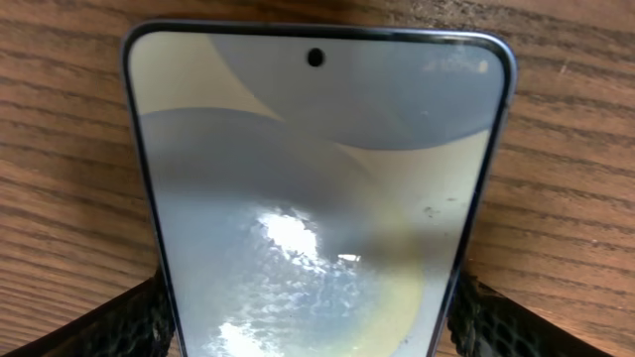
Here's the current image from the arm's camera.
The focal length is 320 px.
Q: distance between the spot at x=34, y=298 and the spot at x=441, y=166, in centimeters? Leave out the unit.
12.6

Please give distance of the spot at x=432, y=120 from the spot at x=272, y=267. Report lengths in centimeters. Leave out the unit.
5.0

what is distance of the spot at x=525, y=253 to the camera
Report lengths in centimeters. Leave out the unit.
9.0

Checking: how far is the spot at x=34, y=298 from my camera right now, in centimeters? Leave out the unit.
10.0

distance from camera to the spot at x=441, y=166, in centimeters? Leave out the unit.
6.6

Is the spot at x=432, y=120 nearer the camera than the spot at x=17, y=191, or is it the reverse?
spot at x=432, y=120

